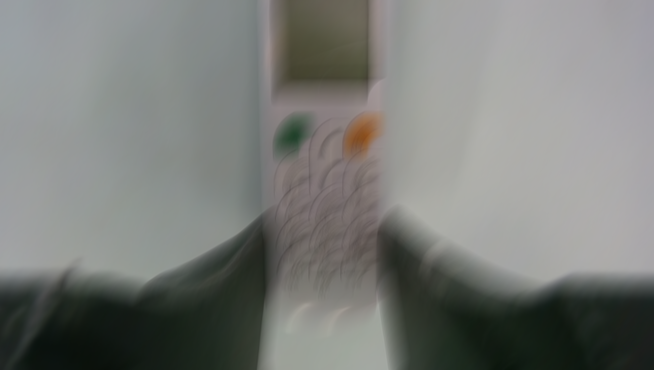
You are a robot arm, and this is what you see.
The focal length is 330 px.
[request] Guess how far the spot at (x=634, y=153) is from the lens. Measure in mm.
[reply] Roughly 162 mm from the viewpoint.
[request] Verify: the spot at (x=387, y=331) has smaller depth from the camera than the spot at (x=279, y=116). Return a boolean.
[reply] true
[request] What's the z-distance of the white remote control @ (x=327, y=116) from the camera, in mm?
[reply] 116 mm or so.
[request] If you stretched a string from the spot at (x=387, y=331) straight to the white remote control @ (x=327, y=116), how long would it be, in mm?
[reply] Close to 93 mm.
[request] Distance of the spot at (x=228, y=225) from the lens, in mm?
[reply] Close to 149 mm.
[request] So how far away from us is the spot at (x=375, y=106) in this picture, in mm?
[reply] 116 mm, roughly.
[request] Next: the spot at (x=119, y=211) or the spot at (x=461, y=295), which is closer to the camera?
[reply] The spot at (x=461, y=295) sits closer.
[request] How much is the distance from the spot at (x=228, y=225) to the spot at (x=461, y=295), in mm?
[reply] Best guess: 130 mm.
